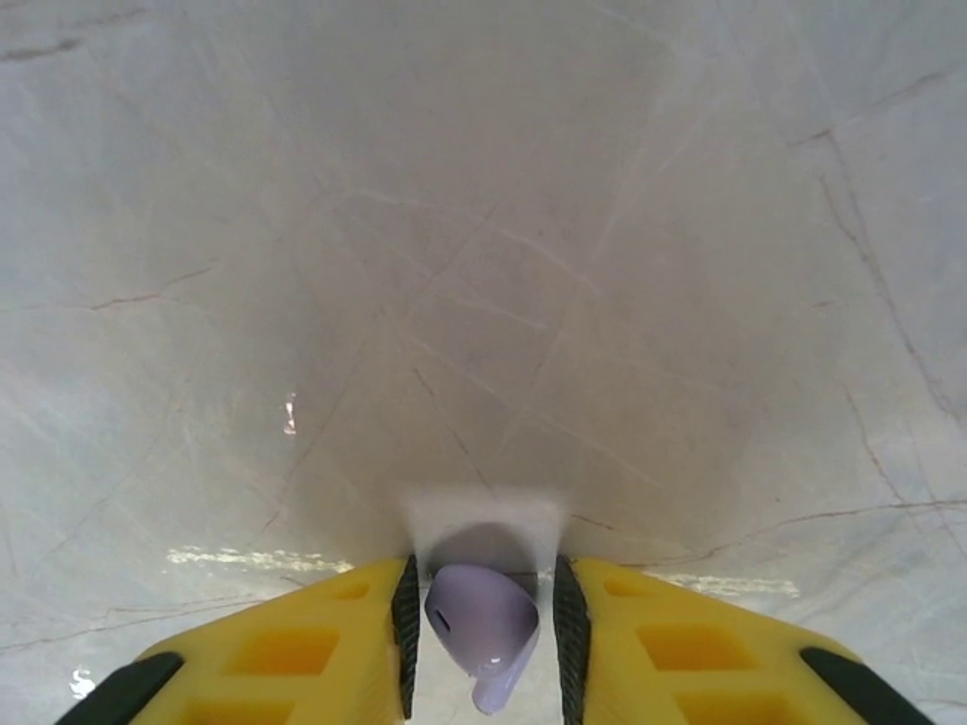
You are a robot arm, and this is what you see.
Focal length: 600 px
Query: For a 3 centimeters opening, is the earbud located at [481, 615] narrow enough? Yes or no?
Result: yes
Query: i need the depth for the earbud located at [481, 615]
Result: 8.5 centimeters
